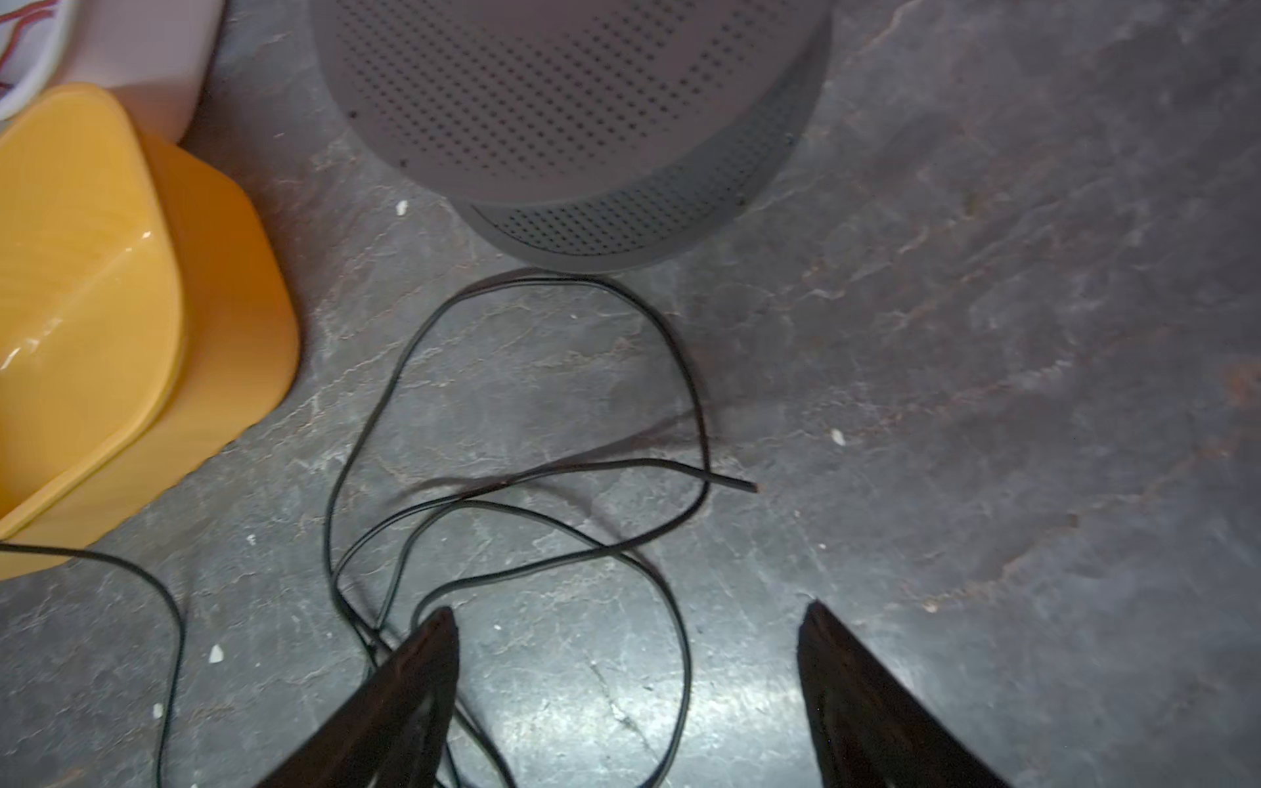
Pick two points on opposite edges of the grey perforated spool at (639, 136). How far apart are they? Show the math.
Actual size ≈ 17.0 cm
Opposite edges: (360, 136), (796, 136)
Size in the image = 796 − 360 = 436 px
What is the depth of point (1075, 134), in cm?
16.5
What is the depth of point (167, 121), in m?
0.253
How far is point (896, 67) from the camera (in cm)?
18.2
